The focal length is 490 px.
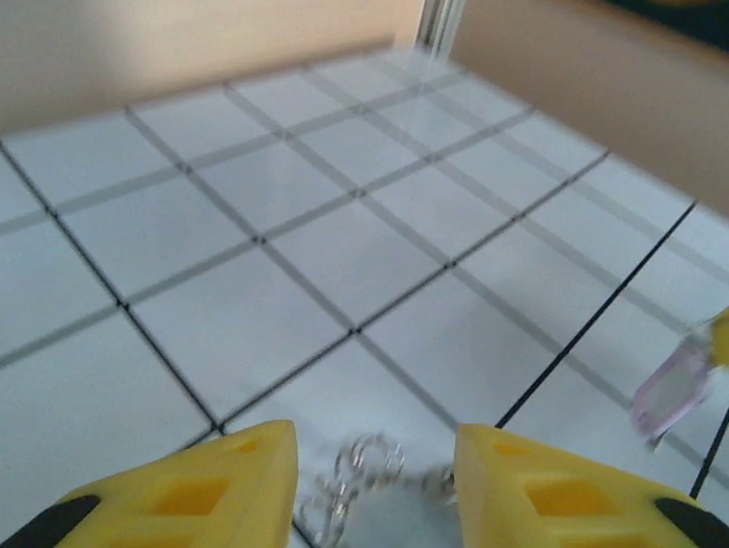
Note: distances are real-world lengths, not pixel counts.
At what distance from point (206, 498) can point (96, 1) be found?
44.3 centimetres

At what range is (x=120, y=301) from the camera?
29.5 centimetres

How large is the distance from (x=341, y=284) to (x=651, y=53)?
46.8 centimetres

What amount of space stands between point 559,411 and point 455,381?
2.58 inches

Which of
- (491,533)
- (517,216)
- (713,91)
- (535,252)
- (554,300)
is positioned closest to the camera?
(491,533)

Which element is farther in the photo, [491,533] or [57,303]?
[57,303]

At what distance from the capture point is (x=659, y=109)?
21.72 inches

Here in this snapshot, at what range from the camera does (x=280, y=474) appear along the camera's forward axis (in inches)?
3.15

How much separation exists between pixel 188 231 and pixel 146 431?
14.7cm

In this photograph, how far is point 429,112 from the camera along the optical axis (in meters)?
0.526

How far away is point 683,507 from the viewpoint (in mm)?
62

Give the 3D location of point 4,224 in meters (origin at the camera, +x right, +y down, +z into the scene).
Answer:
(-0.237, -0.033, 0.320)

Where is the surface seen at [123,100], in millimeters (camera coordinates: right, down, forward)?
(-222, -160, 448)

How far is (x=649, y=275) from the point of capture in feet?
1.314

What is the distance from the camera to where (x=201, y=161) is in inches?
15.73

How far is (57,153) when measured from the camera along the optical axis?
375 millimetres

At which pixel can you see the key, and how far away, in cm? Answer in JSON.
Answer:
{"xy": [674, 386], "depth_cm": 19.5}
